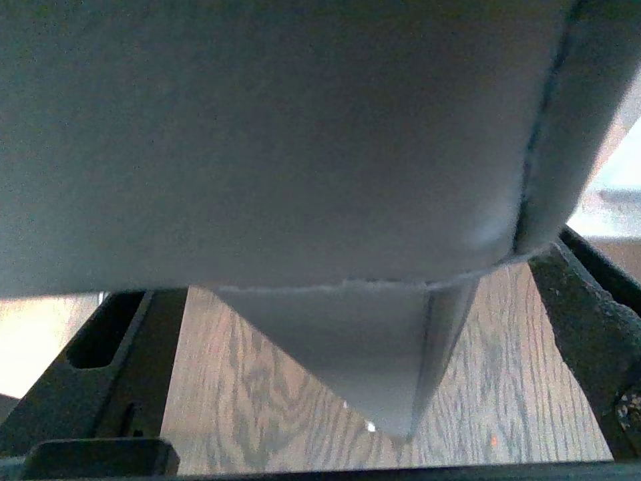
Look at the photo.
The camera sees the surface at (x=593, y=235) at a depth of 57.0 centimetres.
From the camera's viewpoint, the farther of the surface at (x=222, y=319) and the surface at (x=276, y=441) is the surface at (x=222, y=319).
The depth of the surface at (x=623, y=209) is 57.2 centimetres.
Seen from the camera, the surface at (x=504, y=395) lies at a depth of 50.7 centimetres.
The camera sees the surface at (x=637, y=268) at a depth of 54.2 centimetres.
